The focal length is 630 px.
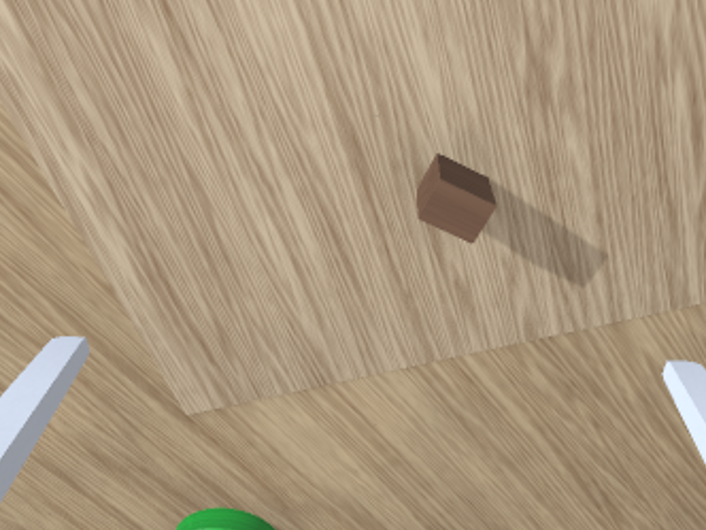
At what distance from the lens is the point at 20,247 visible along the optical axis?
0.387 meters

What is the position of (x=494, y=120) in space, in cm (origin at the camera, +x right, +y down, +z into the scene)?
(7.5, -7.6, 32.4)

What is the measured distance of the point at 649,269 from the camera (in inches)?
14.20

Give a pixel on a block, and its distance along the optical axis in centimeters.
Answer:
[456, 199], 30.7 centimeters

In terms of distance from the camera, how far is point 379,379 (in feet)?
1.370

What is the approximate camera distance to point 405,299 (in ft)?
1.259

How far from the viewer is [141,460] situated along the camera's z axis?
47.2 centimetres

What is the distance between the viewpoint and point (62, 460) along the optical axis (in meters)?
0.477

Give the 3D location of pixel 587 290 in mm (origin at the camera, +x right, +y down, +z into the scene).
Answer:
(142, 15, 371)

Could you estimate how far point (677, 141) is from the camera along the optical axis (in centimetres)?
32.2

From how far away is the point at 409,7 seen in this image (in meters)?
0.301
